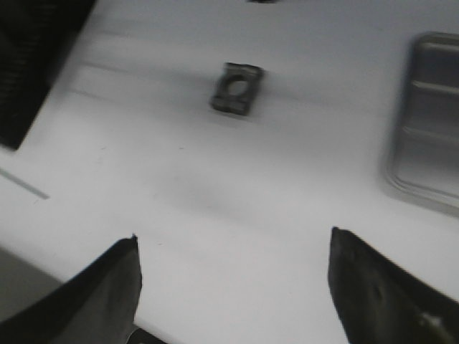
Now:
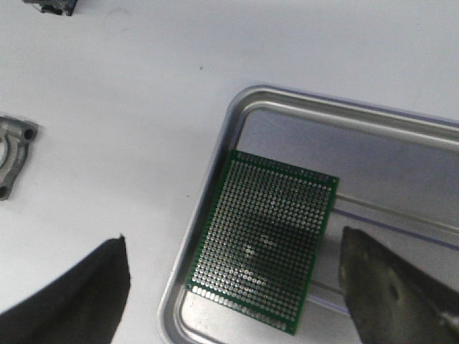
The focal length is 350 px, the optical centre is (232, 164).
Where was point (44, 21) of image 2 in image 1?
[256, 10]
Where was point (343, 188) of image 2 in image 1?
out of view
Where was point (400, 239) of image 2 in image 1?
out of view
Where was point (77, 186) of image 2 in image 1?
[299, 101]
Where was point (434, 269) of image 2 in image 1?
out of view
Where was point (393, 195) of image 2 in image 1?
out of view
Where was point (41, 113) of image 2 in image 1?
[264, 62]
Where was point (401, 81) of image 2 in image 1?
out of view
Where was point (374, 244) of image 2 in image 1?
on the gripper
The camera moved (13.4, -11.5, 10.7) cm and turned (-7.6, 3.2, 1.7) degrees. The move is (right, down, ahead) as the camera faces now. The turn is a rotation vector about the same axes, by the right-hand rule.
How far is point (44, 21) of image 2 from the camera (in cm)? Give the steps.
In image 1: (256, 10)
Lens distortion: small
Corrected for the turn = (256, 10) rotated by (7.6, -3.2, -1.7) degrees = (232, -49)
Parallax in x = 232 - 44 = 188 px
Pixels from centre = 232 - 232 = 0 px
Depth = (focal length * move right - pixels from centre * move ahead) / parallax = (350 * 13.4 - 0 * 10.7) / 188 = (4690 - 0) / 188 = 4690 / 188 = 24.9 cm
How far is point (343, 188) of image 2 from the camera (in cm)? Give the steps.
In image 1: out of view, so can't triangulate
Depth ≈ 17.8 cm
